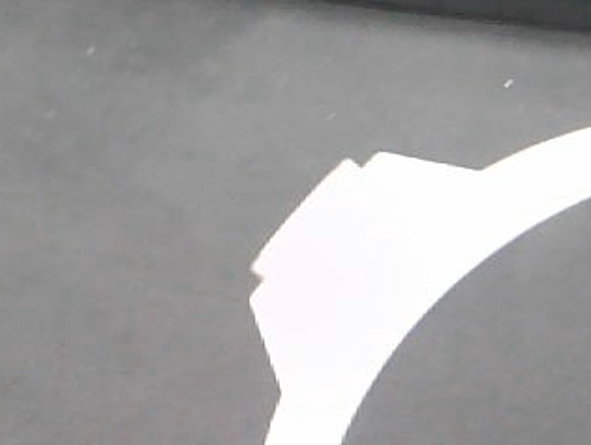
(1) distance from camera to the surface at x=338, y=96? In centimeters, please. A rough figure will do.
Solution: 81cm from the camera.
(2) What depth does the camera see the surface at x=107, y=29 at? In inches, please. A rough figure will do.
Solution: The surface at x=107, y=29 sits about 36in away.
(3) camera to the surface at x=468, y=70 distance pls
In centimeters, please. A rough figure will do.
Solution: 84cm, roughly.
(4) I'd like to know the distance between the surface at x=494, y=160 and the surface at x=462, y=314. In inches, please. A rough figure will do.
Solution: Somewhere around 7in.
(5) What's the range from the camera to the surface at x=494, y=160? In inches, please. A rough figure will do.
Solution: Close to 28in.
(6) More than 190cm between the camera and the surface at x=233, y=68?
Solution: no
